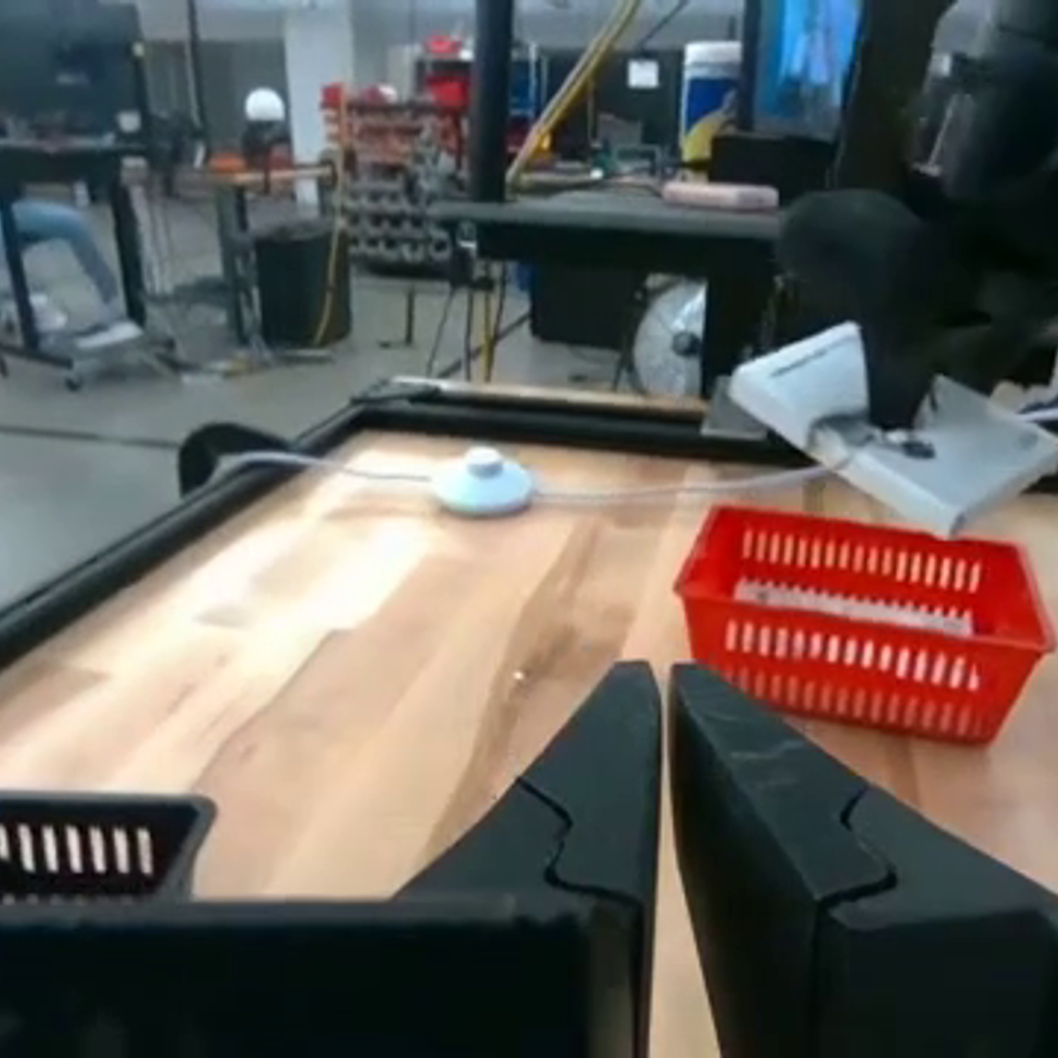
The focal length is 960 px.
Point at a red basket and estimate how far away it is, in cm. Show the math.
Pixel: (883, 674)
Edges: (683, 600), (1047, 652)
Span in the image = sqrt((1047 - 683)**2 + (652 - 600)**2) = 368 px
True span ~ 15.1 cm
Depth = focal length * true span / span in the image = 960 * 15.1 / 368 = 39.4 cm
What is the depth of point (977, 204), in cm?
32.6
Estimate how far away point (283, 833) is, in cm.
36.9
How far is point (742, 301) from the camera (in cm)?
105.3
